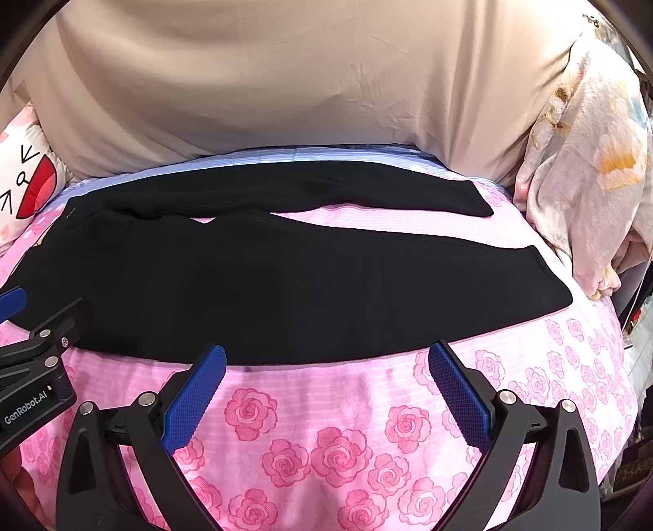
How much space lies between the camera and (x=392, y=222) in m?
0.45

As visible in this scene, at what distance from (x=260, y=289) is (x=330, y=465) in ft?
0.69

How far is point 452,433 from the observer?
7.52 inches

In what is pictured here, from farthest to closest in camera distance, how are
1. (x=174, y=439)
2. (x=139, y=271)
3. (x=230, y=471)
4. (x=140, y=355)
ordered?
1. (x=139, y=271)
2. (x=140, y=355)
3. (x=230, y=471)
4. (x=174, y=439)

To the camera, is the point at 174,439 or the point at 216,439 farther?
the point at 216,439

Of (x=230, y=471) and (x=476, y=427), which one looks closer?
(x=476, y=427)

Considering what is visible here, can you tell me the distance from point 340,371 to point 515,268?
379mm

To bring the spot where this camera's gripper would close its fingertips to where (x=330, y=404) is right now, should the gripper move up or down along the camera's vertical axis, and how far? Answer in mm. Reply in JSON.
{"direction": "down", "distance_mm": 85}

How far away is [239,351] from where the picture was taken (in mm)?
250

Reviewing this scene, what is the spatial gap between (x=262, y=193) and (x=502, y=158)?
2.360 feet

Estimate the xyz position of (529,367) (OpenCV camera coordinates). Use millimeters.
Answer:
(264, 120, 239)

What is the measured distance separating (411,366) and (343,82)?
1.895 feet

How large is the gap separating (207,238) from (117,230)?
212 mm

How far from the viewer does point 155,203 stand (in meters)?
0.40

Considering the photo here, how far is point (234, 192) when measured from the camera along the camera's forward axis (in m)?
0.44

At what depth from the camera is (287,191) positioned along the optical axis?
0.46m

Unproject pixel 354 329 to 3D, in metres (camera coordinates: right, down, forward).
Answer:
(0.030, 0.061, 0.282)

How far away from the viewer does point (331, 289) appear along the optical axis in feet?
1.04

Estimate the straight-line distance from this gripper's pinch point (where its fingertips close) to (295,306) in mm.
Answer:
170

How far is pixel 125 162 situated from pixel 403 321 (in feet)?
2.41

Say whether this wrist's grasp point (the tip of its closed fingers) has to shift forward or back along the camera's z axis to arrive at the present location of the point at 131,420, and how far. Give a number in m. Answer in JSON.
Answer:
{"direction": "back", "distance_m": 0.077}

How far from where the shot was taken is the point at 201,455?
16.6 cm

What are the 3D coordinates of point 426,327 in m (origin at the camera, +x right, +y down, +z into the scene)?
(0.120, 0.063, 0.289)

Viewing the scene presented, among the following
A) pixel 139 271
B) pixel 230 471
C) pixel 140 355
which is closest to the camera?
pixel 230 471

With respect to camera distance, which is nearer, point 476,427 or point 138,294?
point 476,427

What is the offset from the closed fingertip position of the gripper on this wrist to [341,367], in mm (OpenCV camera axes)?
(12, 58, 119)

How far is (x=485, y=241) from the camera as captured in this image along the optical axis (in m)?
0.43
